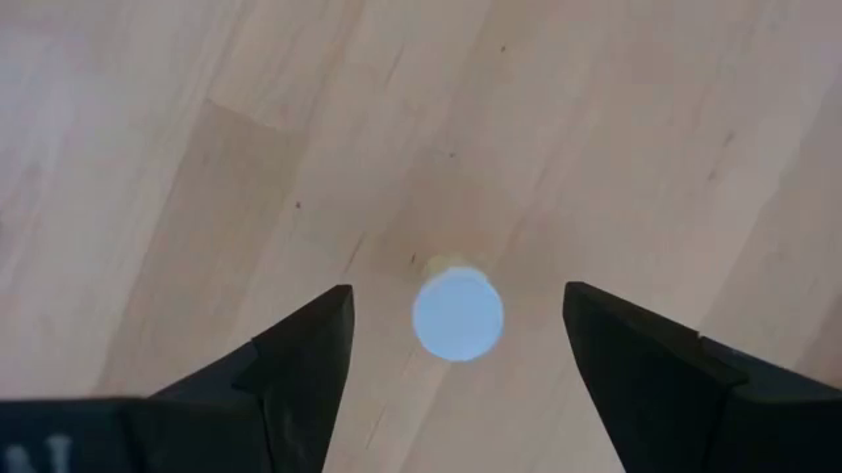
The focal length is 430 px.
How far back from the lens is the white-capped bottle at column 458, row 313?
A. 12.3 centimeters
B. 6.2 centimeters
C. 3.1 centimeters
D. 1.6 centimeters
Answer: A. 12.3 centimeters
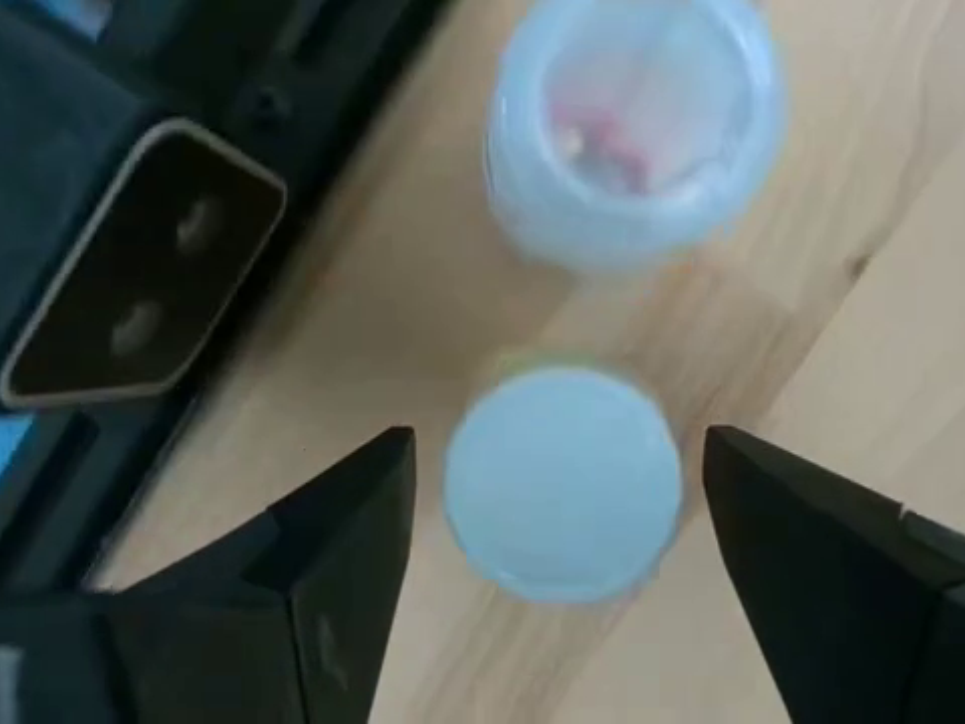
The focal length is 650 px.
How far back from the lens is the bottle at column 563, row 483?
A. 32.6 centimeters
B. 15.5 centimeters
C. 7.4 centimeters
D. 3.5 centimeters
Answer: C. 7.4 centimeters
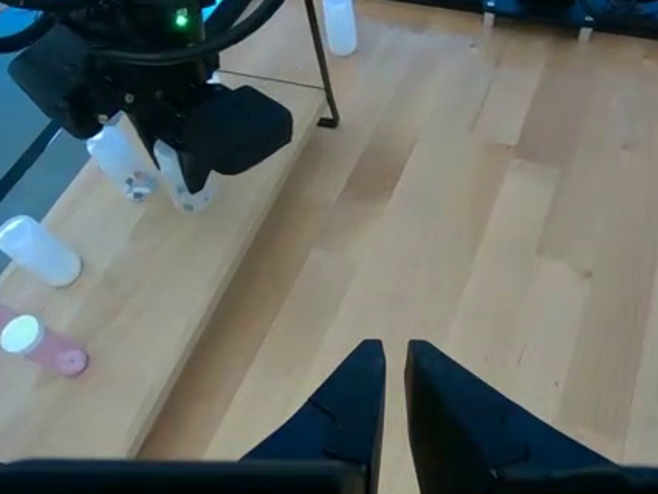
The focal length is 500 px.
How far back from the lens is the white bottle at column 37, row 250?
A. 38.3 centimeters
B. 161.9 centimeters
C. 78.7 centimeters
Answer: A. 38.3 centimeters
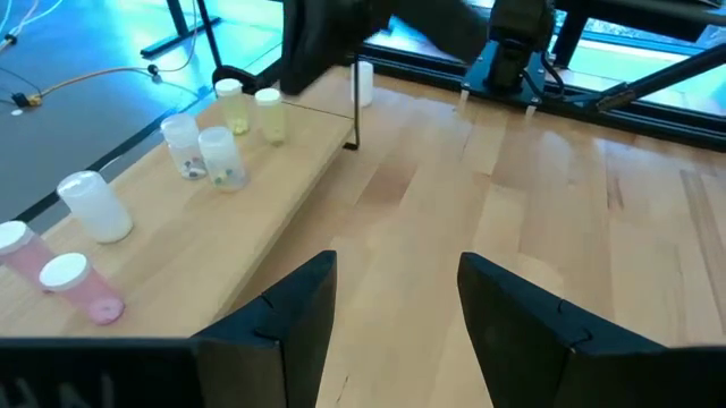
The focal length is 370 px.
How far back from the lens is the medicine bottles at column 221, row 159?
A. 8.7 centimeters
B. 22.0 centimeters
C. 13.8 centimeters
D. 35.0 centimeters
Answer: D. 35.0 centimeters
